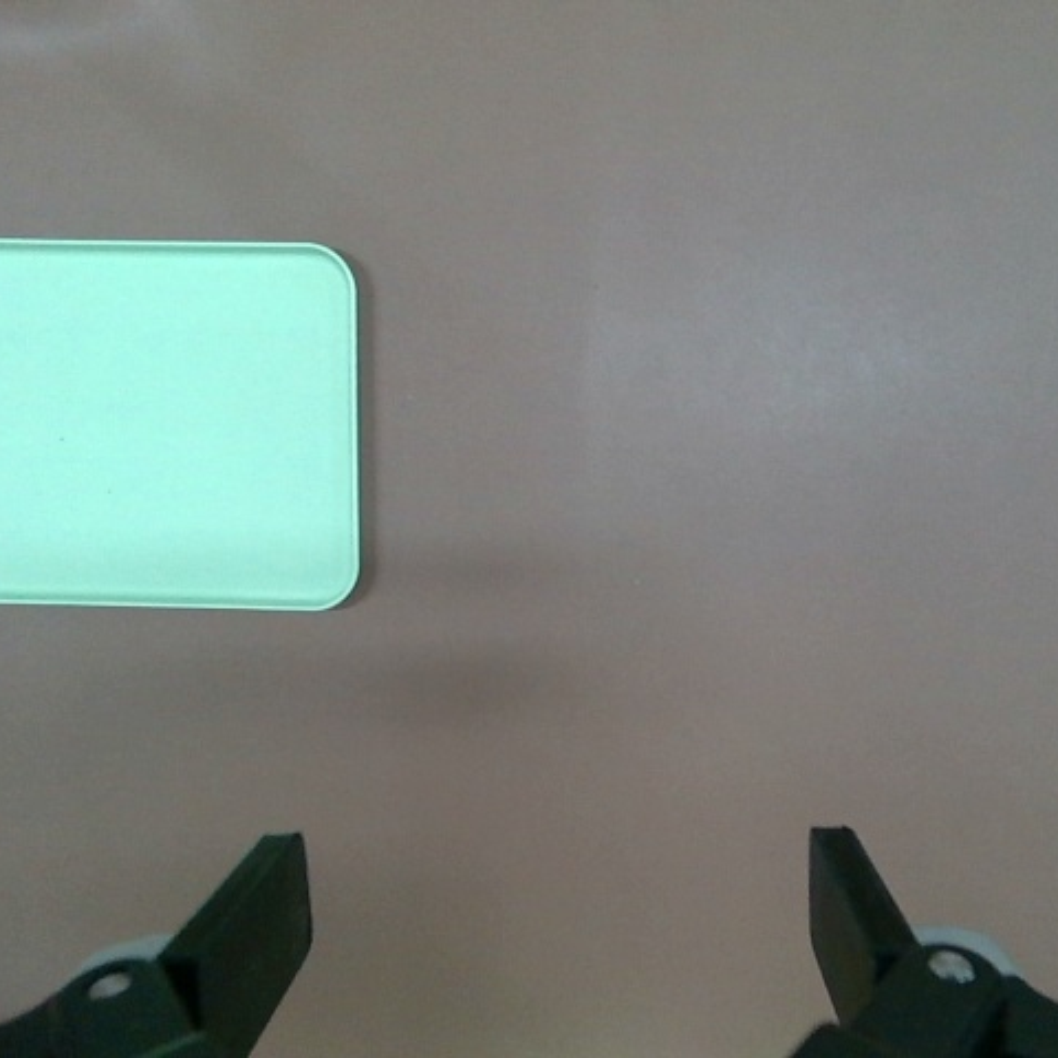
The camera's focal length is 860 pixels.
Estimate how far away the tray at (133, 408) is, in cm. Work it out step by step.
Real size ~ 26.6 cm
Edges: (129, 605), (134, 243)
Size in pixels = sqrt((134 - 129)**2 + (605 - 243)**2) = 362 px
Depth = focal length * real size / size in pixels = 860 * 26.6 / 362 = 63.2 cm
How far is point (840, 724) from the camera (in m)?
0.634
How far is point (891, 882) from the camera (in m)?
0.645
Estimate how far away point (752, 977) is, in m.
0.656
